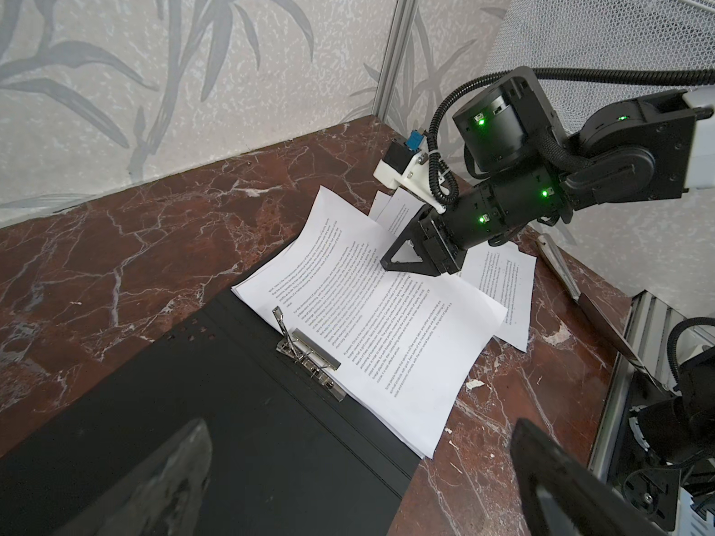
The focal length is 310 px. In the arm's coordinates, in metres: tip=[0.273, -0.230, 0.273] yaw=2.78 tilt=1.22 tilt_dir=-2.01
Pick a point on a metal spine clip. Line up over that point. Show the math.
Metal spine clip: at (296, 345)
Spot straight below the gripper: (298, 523)
Gap right in the image ≈ -0.024 m
Gap up in the image ≈ 0.159 m
Image right, in the arm's axes = (cos(yaw), sin(yaw)) = (cos(2.78), sin(2.78)) = (-0.935, 0.354)
Image up, in the arm's axes = (-sin(yaw), cos(yaw)) = (-0.354, -0.935)
Move = gap right · image right + gap up · image up = -0.024 · (-0.935, 0.354) + 0.159 · (-0.354, -0.935) = (-0.034, -0.157) m
Target = tip + move = (0.273, -0.230) + (-0.034, -0.157) = (0.239, -0.387) m
Length of the move = √((-0.034)² + (-0.157)²) = 0.161 m
Lined up before moving (within 0.02 m)? 0.161 ≥ 0.02, so no
